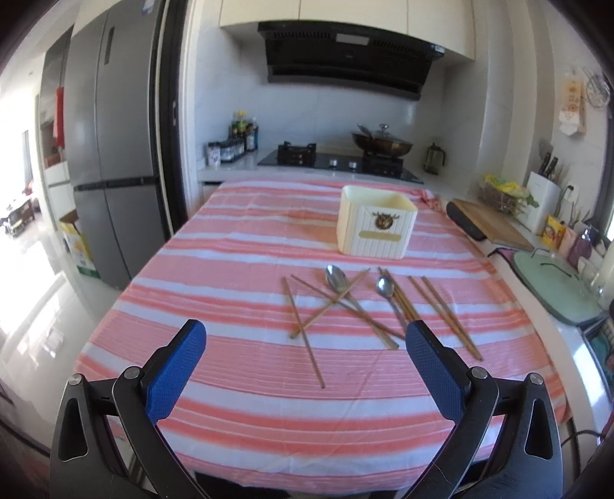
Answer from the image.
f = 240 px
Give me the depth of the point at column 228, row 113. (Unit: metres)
Approximately 1.098 metres.

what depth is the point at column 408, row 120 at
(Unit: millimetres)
Approximately 1193 millimetres.

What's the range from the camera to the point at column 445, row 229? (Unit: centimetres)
67.4 centimetres from the camera.

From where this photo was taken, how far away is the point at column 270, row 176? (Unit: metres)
The depth is 0.884 metres.

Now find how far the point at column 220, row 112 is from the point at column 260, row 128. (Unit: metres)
Somewhere around 0.335 metres.

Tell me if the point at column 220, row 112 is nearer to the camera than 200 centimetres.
yes

